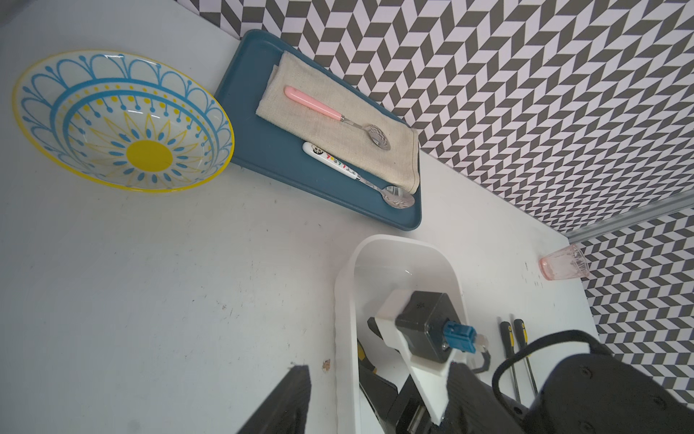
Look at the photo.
| nearest to cam (the surface at (369,77)|the surface at (445,215)) | The surface at (369,77). |
| the surface at (73,253)/the surface at (222,69) farther from lens | The surface at (222,69). |
| viewer distance to the surface at (438,24) | 34.6 centimeters. |
| the surface at (309,137) distance to camera | 34.3 centimeters. |
| the surface at (418,27) observed depth | 34.9 centimeters. |
